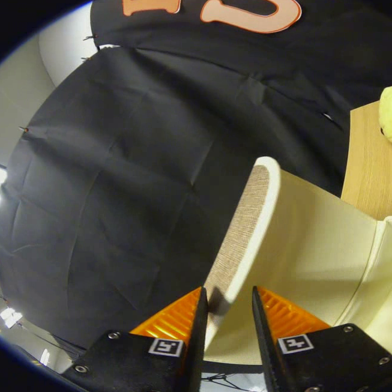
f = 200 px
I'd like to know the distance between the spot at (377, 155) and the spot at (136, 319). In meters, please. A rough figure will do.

Roughly 1.04 meters

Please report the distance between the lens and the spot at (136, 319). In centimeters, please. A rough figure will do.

Roughly 63 centimeters

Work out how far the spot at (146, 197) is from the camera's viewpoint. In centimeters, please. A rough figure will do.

Roughly 69 centimeters

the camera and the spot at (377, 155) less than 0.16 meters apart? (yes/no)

No

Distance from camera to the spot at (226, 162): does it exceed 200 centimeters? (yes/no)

No

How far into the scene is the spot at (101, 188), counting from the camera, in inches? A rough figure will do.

Roughly 27 inches

